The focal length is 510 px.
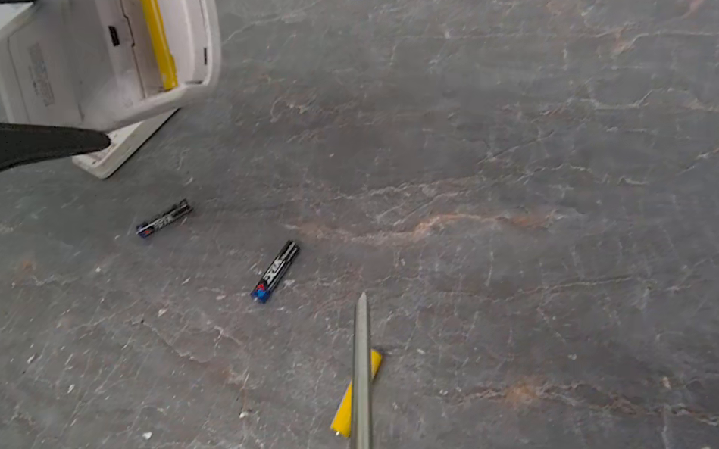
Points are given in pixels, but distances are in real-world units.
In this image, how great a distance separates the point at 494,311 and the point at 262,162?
0.21 meters

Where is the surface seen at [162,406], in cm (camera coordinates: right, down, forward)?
(-11.5, 9.9, 30.0)

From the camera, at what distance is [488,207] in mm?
321

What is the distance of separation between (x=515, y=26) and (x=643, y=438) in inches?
12.07

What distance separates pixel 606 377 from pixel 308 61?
34.5cm

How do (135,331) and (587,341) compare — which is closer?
(587,341)

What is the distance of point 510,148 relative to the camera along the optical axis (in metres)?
0.34

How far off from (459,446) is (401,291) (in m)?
0.09

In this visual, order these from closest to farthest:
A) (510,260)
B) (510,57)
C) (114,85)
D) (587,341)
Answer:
1. (114,85)
2. (587,341)
3. (510,260)
4. (510,57)

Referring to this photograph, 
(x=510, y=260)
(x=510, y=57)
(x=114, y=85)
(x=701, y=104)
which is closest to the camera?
(x=114, y=85)

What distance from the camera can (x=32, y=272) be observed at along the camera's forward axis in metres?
0.40

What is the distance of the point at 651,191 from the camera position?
0.980 ft

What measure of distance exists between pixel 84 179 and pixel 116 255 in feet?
0.35

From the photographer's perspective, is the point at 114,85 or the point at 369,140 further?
the point at 369,140

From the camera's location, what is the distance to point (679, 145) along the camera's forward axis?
0.31 m

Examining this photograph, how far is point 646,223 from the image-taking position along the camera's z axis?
28.7 cm

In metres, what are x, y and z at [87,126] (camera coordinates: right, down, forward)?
(-0.110, -0.037, 0.206)

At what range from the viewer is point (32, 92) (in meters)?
0.22

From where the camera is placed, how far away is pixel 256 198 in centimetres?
38.0

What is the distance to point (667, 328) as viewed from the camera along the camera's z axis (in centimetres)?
25.2

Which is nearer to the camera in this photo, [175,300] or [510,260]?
[510,260]

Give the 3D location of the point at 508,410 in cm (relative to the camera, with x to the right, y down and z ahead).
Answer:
(7.3, 8.5, 25.0)

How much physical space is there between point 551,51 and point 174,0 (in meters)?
0.31
